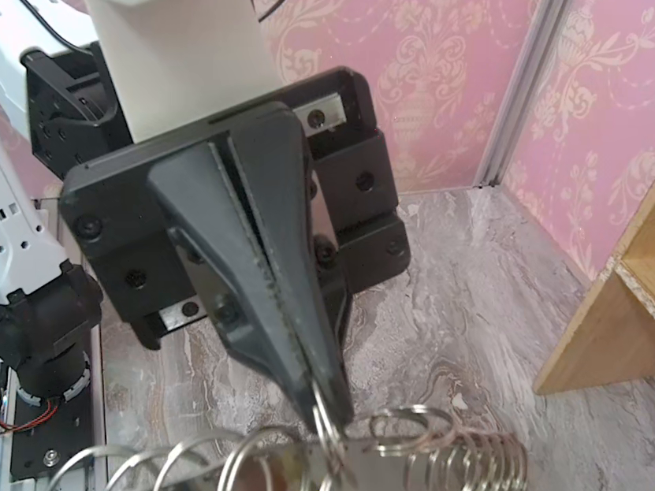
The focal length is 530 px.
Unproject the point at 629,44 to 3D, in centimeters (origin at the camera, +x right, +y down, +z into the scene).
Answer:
(44.1, -27.4, 76.1)

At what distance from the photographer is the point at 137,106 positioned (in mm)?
163

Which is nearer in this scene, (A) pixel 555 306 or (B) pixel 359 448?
(B) pixel 359 448

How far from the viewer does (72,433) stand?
0.533m

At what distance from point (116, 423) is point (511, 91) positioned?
795 millimetres

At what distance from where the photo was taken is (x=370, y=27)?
0.792 m

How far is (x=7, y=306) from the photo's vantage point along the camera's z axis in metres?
0.455

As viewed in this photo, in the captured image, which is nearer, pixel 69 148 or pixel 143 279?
pixel 143 279

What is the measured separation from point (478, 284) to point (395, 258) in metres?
0.643

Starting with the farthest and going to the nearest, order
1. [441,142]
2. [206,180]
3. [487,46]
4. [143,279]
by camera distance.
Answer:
[441,142], [487,46], [143,279], [206,180]

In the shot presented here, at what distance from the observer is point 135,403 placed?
572 mm

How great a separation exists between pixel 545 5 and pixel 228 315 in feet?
2.880

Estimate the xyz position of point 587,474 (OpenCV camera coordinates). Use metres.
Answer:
(0.292, 0.239, 0.591)

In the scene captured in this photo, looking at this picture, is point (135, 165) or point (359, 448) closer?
point (359, 448)

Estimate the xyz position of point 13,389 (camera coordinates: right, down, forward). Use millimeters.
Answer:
(-323, 139, 558)

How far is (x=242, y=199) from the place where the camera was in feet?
0.484

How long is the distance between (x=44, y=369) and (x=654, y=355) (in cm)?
70.6

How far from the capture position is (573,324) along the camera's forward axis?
0.589 meters

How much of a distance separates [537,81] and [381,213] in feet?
2.828

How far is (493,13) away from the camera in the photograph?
2.768 ft

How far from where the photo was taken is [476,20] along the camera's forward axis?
84.2 cm

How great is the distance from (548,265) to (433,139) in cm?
28.9

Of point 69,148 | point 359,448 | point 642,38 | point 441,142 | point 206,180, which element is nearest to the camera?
point 359,448
